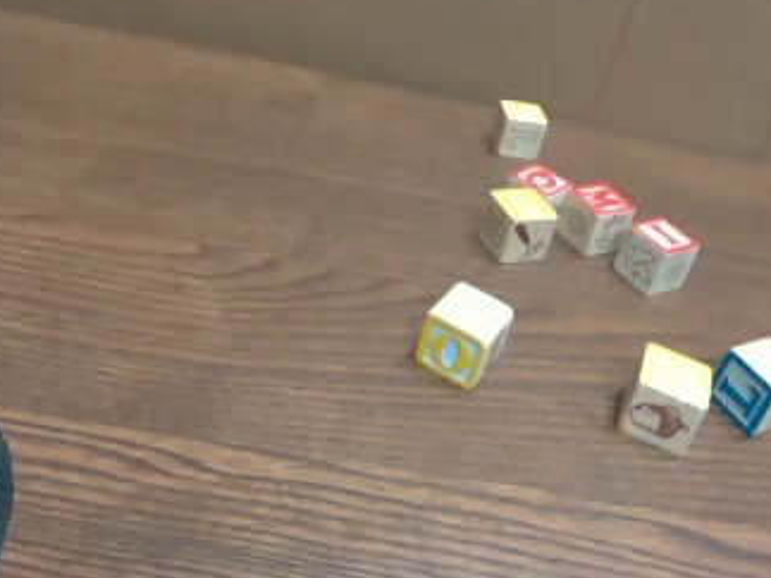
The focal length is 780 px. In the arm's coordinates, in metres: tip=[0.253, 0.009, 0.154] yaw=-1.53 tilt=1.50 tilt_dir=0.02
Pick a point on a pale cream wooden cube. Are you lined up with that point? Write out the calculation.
Pale cream wooden cube: pixel (667, 402)
Going straight down, the gripper lands: below the picture
Gap right in the picture ≈ 0.142 m
Gap up in the picture ≈ 0.170 m
Picture right, in the arm's axes = (cos(yaw), sin(yaw)) = (cos(-1.53), sin(-1.53)) = (0.041, -0.999)
Picture up, in the arm's axes = (-sin(yaw), cos(yaw)) = (0.999, 0.041)
Move = gap right × picture right + gap up × picture up = 0.142 × (0.041, -0.999) + 0.170 × (0.999, 0.041) = (0.176, -0.135) m
New position = tip + move = (0.253, 0.009) + (0.176, -0.135) = (0.429, -0.126) m
Length of the move = √(0.176² + (-0.135)²) = 0.222 m
Lined up (within 0.02 m)? 0.222 ≥ 0.02, so no
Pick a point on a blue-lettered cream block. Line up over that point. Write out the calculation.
Blue-lettered cream block: pixel (767, 380)
Going straight down, the gripper lands: below the picture
Gap right in the picture ≈ 0.193 m
Gap up in the picture ≈ 0.187 m
Picture right, in the arm's axes = (cos(yaw), sin(yaw)) = (cos(-1.53), sin(-1.53)) = (0.041, -0.999)
Picture up, in the arm's axes = (-sin(yaw), cos(yaw)) = (0.999, 0.041)
Move = gap right × picture right + gap up × picture up = 0.193 × (0.041, -0.999) + 0.187 × (0.999, 0.041) = (0.195, -0.185) m
New position = tip + move = (0.253, 0.009) + (0.195, -0.185) = (0.448, -0.176) m
Length of the move = √(0.195² + (-0.185)²) = 0.269 m
Lined up before moving (within 0.02 m)? 0.269 ≥ 0.02, so no
